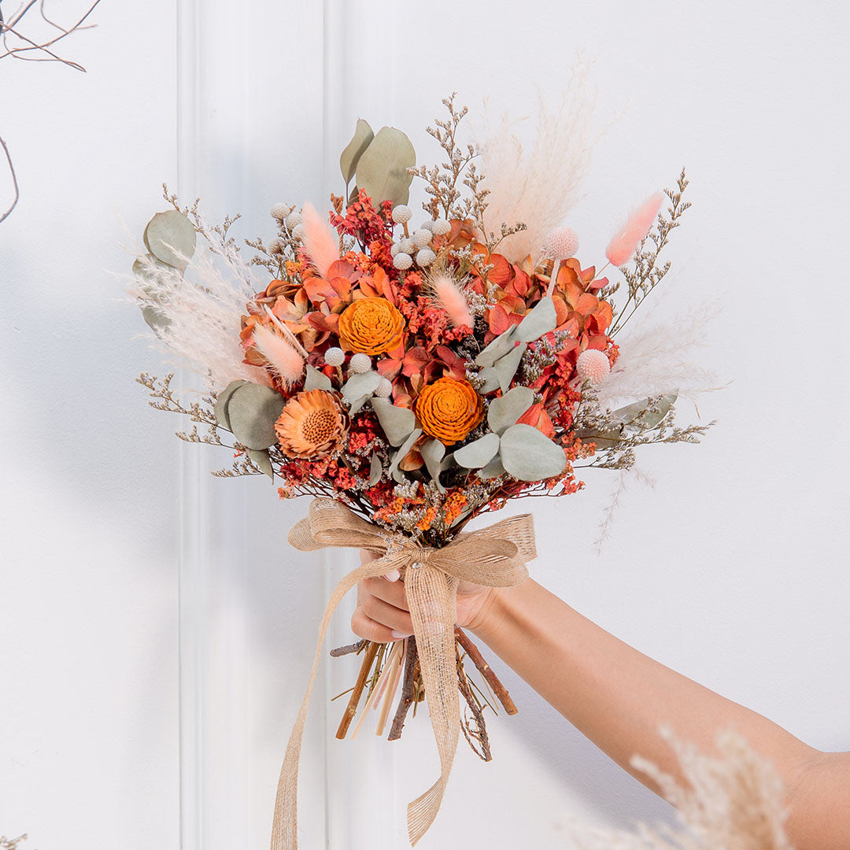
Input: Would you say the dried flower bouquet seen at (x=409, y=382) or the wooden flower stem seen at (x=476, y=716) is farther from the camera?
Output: The wooden flower stem
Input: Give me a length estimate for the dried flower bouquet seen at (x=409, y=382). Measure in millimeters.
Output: 400 mm
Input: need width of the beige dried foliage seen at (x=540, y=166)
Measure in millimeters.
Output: 68 mm
